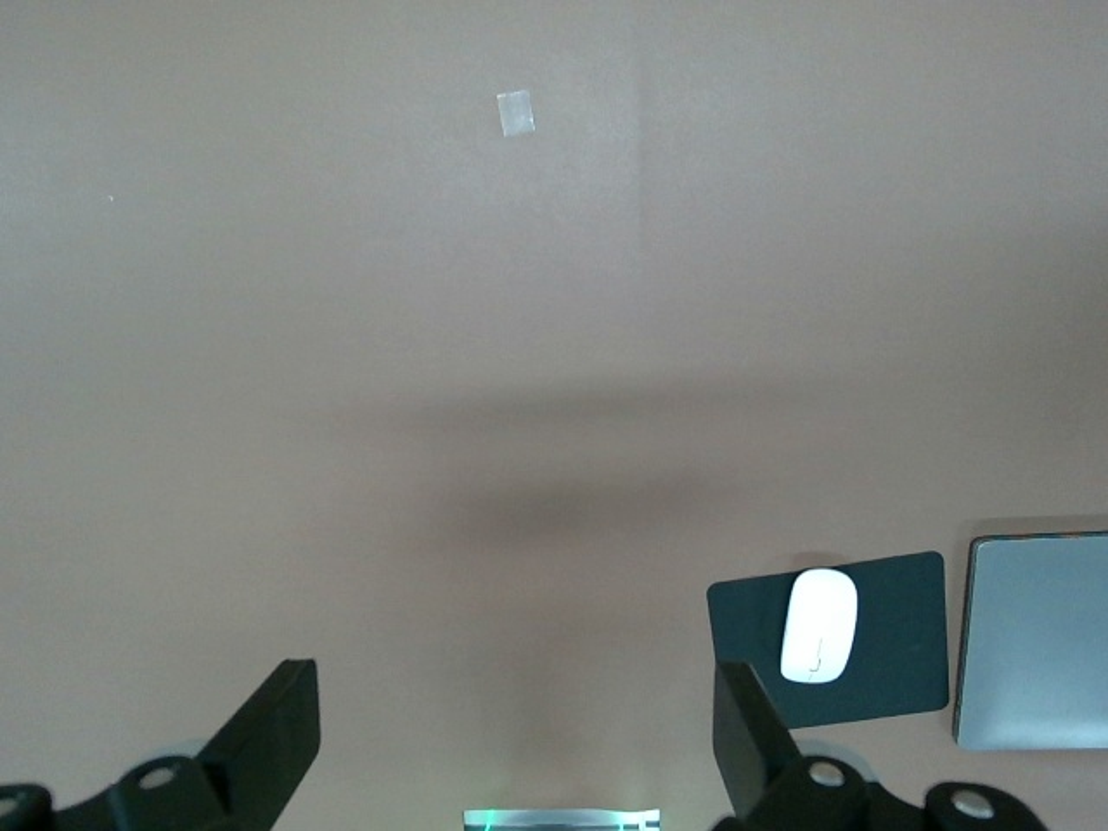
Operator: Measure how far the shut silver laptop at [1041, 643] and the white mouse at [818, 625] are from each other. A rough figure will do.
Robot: About 8 in, straight-line.
